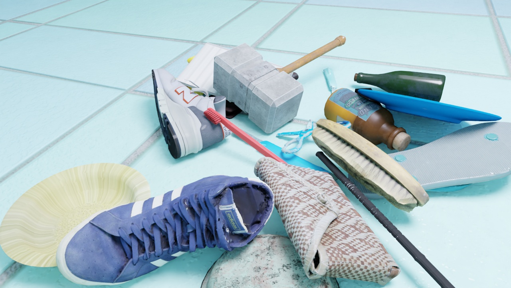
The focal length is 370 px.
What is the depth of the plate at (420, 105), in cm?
62.3
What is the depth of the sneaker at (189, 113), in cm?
68.4
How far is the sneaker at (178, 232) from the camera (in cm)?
40.3
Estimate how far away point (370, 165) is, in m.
0.491
